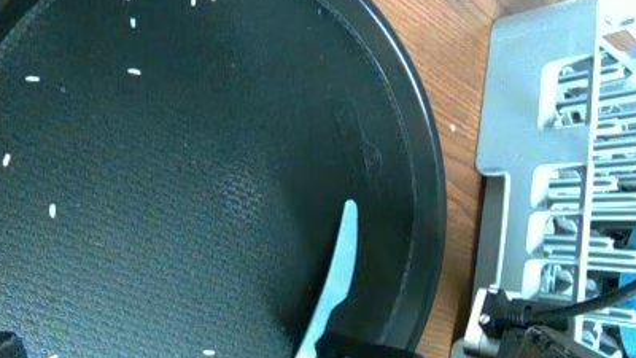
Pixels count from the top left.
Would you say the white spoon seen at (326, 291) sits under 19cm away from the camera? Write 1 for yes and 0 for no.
0
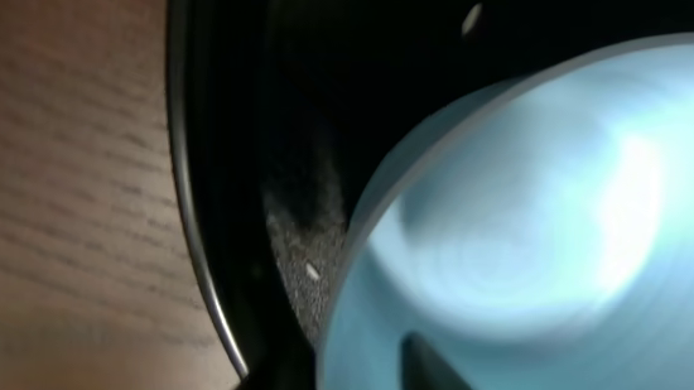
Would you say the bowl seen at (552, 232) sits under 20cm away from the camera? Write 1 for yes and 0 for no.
1
